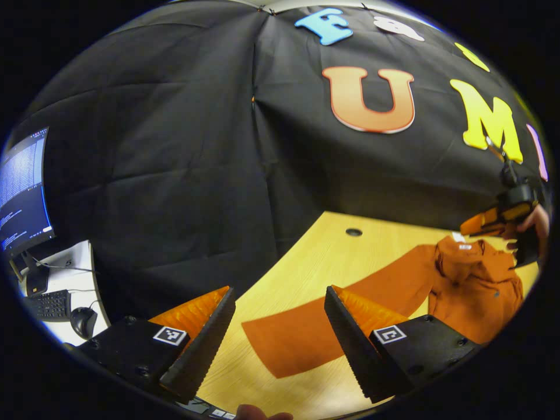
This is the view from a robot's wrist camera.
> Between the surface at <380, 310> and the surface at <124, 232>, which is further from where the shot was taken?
The surface at <124, 232>.
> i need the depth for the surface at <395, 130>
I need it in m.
0.438 m.
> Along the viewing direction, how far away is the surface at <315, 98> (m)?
0.509 m.
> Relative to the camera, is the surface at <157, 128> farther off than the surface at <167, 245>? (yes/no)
No.
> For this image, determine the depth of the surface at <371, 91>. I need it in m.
0.423 m.
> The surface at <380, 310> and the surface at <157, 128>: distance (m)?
0.681 m.
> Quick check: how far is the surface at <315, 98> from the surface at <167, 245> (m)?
0.746 m.
